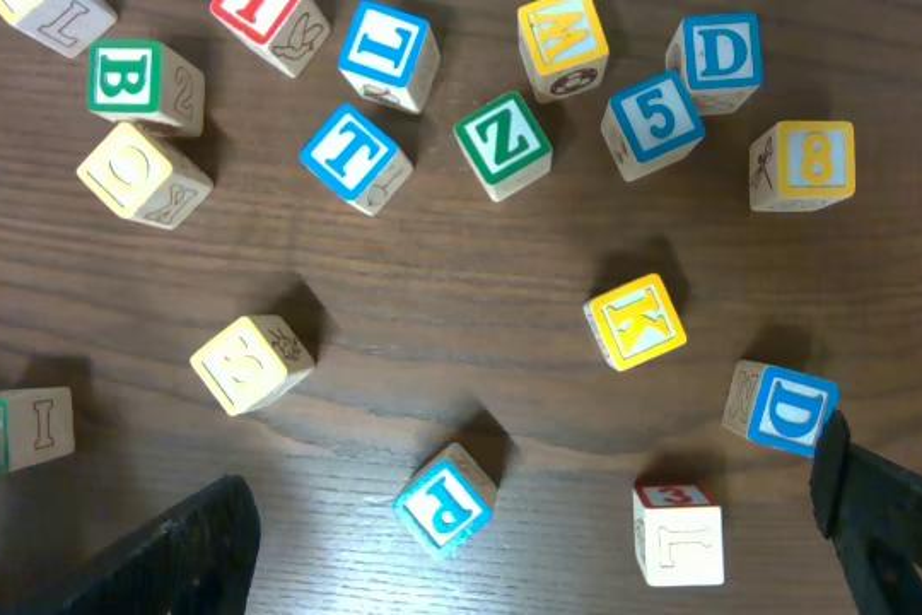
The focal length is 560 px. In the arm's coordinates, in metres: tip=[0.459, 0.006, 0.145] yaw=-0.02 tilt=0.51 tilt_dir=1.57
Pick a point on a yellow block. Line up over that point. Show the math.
Yellow block: at (632, 315)
Where the gripper would land: (526, 411)
Error right in the image ~ 0.041 m
Error up in the image ~ 0.042 m
Image right, in the arm's axes = (cos(yaw), sin(yaw)) = (cos(-0.02), sin(-0.02)) = (1.000, -0.020)
Image up, in the arm's axes = (-sin(yaw), cos(yaw)) = (0.020, 1.000)
Move = error right * image right + error up * image up = 0.041 * (1.000, -0.020) + 0.042 * (0.020, 1.000) = (0.042, 0.041) m
Target = tip + move = (0.459, 0.006) + (0.042, 0.041) = (0.501, 0.047) m
Distance to move = sqrt(0.042**2 + 0.041**2) = 0.059 m
Already lined up (within 0.02 m)? 0.059 >= 0.02, so no
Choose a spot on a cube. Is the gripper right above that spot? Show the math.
Cube: at (251, 361)
Where the gripper would land: (526, 411)
Error right in the image ~ -0.108 m
Error up in the image ~ 0.022 m
Image right, in the arm's axes = (cos(yaw), sin(yaw)) = (cos(-0.02), sin(-0.02)) = (1.000, -0.020)
Image up, in the arm's axes = (-sin(yaw), cos(yaw)) = (0.020, 1.000)
Move = error right * image right + error up * image up = -0.108 * (1.000, -0.020) + 0.022 * (0.020, 1.000) = (-0.108, 0.024) m
Target = tip + move = (0.459, 0.006) + (-0.108, 0.024) = (0.351, 0.030) m
Distance to move = sqrt((-0.108)**2 + 0.024**2) = 0.111 m
Lined up (within 0.02 m)? 0.111 >= 0.02, so no
